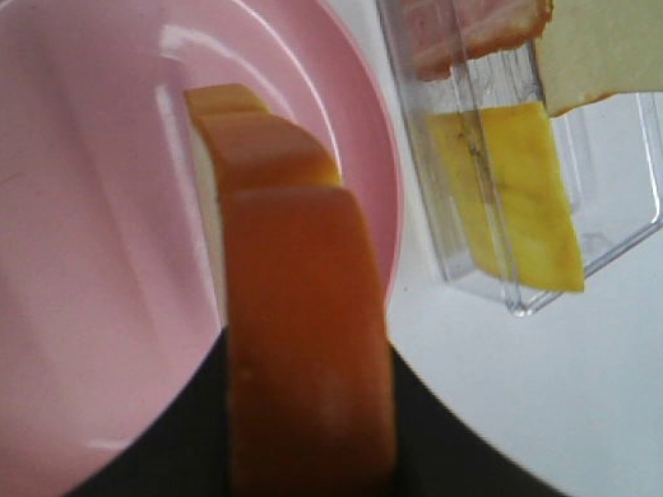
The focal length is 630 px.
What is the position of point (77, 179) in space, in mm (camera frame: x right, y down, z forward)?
(-92, -25, 223)

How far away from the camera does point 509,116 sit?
0.850 ft

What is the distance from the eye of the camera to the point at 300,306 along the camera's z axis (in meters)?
0.073

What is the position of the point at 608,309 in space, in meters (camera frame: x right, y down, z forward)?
(0.179, 0.038, 0.424)

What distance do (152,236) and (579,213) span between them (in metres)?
0.269

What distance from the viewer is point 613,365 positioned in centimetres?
43.0

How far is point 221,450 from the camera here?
0.078m

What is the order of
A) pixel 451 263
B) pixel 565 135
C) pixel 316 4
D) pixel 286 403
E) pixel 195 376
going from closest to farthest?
pixel 286 403, pixel 195 376, pixel 316 4, pixel 451 263, pixel 565 135

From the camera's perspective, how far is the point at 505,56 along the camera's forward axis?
13.73 inches

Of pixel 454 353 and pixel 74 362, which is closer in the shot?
pixel 74 362

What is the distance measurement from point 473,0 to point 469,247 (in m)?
0.118

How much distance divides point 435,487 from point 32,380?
0.617 feet

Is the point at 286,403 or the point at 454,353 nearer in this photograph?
the point at 286,403

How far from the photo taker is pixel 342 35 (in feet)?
0.828

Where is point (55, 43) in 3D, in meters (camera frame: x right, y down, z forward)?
(-0.098, -0.072, 0.215)

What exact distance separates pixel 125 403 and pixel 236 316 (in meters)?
0.182

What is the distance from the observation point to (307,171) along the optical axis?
9.5 centimetres

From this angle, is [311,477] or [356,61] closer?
[311,477]

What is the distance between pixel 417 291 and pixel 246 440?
10.40 inches

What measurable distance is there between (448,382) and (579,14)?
20.4 cm

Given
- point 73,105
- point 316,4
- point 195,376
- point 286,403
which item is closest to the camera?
point 286,403

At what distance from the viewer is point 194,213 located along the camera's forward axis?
248 mm

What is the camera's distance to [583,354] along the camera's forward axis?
16.21 inches
